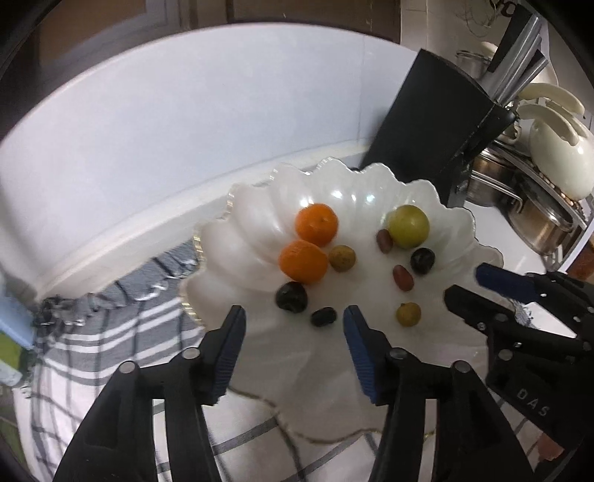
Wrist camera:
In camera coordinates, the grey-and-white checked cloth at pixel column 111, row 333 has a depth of 18.5 cm.
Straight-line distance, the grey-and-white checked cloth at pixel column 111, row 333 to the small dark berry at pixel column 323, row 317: 23.5 cm.
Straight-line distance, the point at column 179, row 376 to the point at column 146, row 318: 18.8 cm.
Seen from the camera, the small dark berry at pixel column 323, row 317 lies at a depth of 18.2 cm.
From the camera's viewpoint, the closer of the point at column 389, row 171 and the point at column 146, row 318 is the point at column 146, row 318.
